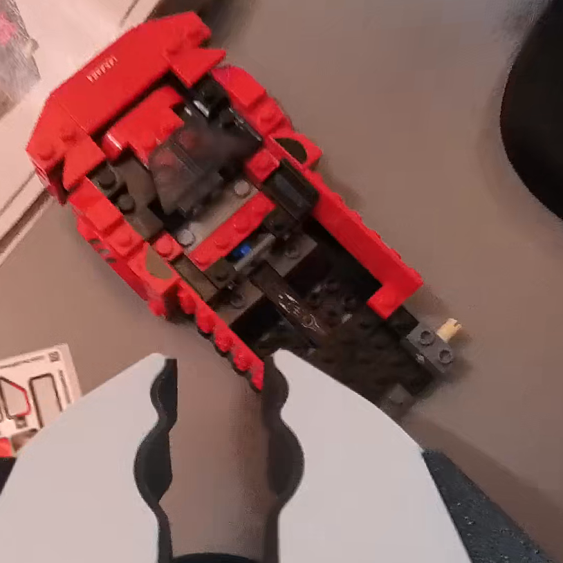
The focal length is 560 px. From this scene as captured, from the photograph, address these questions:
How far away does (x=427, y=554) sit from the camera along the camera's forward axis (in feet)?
0.24

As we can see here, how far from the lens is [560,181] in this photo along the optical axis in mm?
204

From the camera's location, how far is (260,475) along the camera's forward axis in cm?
16.7

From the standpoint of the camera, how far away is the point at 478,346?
192mm

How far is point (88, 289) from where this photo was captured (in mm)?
180

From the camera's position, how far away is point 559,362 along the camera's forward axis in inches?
7.62
